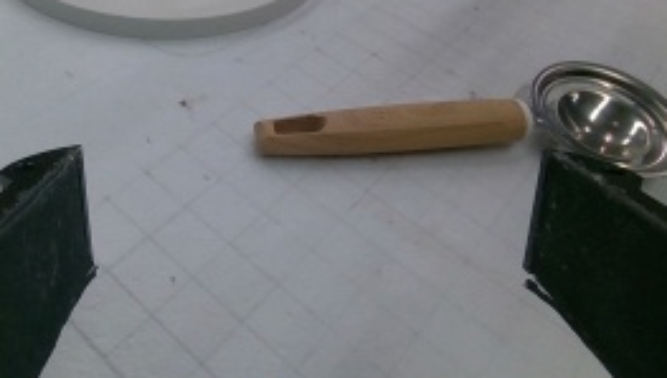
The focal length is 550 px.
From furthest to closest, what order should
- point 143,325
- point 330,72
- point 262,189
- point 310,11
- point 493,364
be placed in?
1. point 310,11
2. point 330,72
3. point 262,189
4. point 493,364
5. point 143,325

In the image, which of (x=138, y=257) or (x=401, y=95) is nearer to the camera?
(x=138, y=257)

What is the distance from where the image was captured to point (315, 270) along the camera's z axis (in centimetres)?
20.7

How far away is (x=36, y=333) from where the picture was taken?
73mm

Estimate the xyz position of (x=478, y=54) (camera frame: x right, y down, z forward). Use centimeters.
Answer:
(7.8, -7.4, 31.1)

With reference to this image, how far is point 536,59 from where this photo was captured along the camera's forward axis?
318 mm

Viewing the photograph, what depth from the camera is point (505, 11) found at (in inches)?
13.55

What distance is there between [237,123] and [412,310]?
10.8cm

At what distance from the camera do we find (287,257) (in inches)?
8.16

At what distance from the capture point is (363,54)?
0.292 meters

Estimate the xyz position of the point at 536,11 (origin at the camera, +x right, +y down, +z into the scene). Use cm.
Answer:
(12.3, -11.0, 35.1)

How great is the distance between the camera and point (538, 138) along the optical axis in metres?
0.277

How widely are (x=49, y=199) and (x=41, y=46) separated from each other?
0.210 m

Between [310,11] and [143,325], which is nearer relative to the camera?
[143,325]

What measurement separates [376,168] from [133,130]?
0.350ft

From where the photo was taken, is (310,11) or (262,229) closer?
(262,229)

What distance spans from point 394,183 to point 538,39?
155 mm

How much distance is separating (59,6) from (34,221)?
229 mm

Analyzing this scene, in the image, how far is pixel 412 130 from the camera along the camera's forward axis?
241mm

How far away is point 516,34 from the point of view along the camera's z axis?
1.084 ft

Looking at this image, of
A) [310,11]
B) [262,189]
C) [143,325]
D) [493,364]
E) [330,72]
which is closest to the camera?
[143,325]

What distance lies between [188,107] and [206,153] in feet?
0.093

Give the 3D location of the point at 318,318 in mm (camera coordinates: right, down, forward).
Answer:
(-6, 45, 196)
